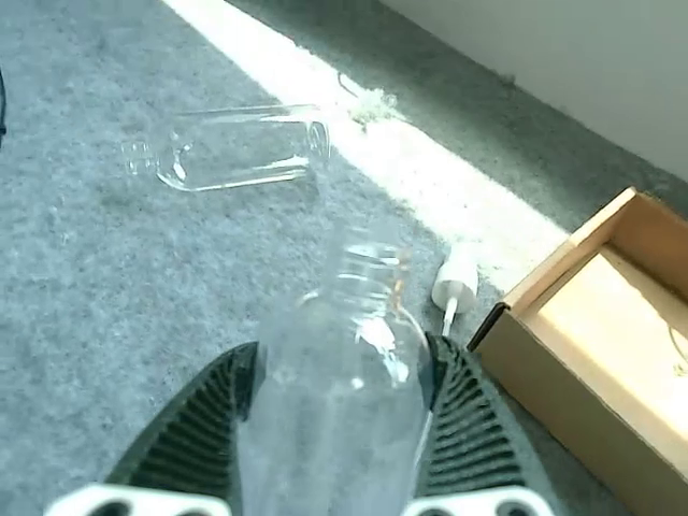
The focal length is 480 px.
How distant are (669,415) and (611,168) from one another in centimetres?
21.3

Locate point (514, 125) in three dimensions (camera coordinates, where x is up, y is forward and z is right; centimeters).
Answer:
(11.1, 40.2, 13.1)

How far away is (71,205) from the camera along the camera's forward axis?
0.845 ft

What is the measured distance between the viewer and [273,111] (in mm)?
348

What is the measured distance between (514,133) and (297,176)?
0.632 ft

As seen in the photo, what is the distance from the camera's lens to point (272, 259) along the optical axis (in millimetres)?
260

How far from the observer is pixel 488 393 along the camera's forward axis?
100 millimetres

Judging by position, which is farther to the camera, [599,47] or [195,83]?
[599,47]

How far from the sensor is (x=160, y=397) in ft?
0.66

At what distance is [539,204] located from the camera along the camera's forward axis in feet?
1.11

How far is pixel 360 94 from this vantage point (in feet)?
1.26

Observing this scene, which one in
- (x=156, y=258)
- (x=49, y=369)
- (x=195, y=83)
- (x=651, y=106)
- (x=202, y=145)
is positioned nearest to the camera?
(x=49, y=369)

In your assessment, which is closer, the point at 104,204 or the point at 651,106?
the point at 104,204

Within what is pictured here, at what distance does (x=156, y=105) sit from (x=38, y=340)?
0.18 meters

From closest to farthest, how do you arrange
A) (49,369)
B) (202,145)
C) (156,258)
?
(49,369) → (156,258) → (202,145)

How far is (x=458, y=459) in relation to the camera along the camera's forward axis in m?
0.09

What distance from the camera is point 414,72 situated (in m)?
0.43

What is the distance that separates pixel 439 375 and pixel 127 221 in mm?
207

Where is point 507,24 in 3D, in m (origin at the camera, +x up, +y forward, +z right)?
(0.208, 0.432, 0.134)

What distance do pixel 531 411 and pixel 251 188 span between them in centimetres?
19.5

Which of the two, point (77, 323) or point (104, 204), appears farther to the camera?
point (104, 204)

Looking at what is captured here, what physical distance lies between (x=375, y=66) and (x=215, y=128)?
0.17 metres

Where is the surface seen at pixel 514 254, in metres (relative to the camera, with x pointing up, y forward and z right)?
(0.003, 0.300, 0.098)
